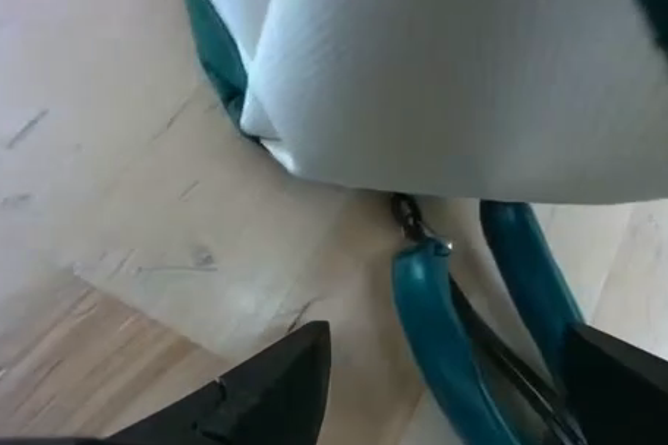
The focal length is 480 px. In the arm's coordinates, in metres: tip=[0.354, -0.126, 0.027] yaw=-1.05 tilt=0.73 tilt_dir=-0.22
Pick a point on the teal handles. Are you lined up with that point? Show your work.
Teal handles: at (437, 343)
Where the gripper would land, going straight down: (444, 341)
Error right in the image ≈ -0.001 m
Error up in the image ≈ 0.000 m
Image right, in the arm's axes = (cos(yaw), sin(yaw)) = (cos(-1.05), sin(-1.05)) = (0.498, -0.867)
Image up, in the arm's axes = (-sin(yaw), cos(yaw)) = (0.867, 0.498)
Move = error right * image right + error up * image up = -0.001 * (0.498, -0.867) + 0.000 * (0.867, 0.498) = (0.000, 0.001) m
Target = tip + move = (0.354, -0.126) + (0.000, 0.001) = (0.354, -0.125) m
Length of the move = sqrt(0.000^2 + 0.001^2) = 0.001 m
Lined up (within 0.02 m)? 0.001 < 0.02, so yes
